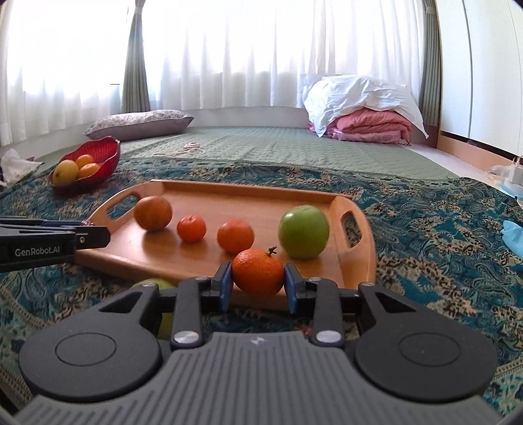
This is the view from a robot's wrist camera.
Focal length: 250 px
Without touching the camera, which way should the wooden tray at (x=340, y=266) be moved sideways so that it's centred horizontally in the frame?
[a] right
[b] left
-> b
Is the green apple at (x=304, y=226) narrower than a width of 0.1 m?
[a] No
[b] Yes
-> b
